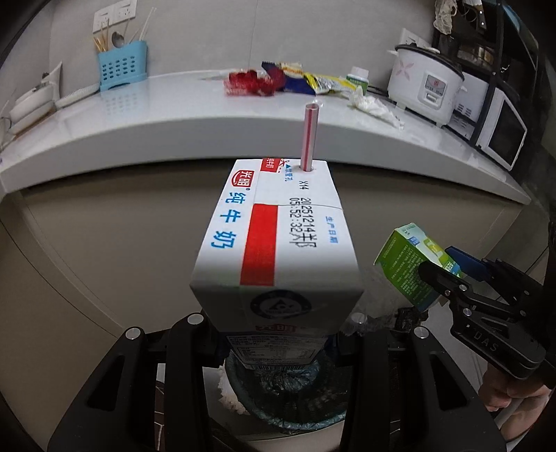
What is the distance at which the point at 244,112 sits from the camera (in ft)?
0.518

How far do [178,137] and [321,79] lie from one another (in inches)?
10.03

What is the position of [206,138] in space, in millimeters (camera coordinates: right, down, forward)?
(-57, -74, 157)

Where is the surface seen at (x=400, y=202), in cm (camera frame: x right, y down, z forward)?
(18.3, -3.9, 27.6)

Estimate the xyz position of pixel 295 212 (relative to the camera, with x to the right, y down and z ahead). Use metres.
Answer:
(0.006, -0.005, 0.065)

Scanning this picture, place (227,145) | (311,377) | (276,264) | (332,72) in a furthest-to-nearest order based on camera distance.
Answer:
(332,72)
(311,377)
(227,145)
(276,264)

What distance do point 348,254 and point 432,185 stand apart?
31.0 cm

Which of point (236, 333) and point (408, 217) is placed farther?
point (408, 217)

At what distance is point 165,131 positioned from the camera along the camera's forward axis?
145 millimetres

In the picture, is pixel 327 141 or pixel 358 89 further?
pixel 358 89

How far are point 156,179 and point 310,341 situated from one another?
0.659 feet

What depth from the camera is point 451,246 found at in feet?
0.535

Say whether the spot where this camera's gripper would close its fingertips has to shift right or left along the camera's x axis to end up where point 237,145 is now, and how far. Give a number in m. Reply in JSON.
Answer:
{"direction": "left", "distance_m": 0.032}

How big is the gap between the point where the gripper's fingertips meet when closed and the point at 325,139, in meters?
0.131

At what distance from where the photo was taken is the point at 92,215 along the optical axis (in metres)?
0.196

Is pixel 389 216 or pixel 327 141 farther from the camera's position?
pixel 389 216

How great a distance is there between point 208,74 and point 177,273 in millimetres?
454

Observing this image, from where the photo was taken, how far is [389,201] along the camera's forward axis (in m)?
0.271

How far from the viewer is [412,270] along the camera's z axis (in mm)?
160

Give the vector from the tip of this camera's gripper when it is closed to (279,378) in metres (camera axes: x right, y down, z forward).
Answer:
(0.011, 0.353, 0.327)

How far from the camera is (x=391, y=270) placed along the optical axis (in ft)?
0.583

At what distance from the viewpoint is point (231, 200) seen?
68 millimetres

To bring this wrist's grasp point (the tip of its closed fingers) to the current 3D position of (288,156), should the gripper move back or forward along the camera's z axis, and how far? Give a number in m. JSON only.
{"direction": "forward", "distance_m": 0.053}

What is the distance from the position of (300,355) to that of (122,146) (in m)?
0.202

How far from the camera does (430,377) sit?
4.0 centimetres

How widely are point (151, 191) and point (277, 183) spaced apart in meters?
0.182

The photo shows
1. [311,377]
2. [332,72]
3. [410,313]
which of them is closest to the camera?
[311,377]
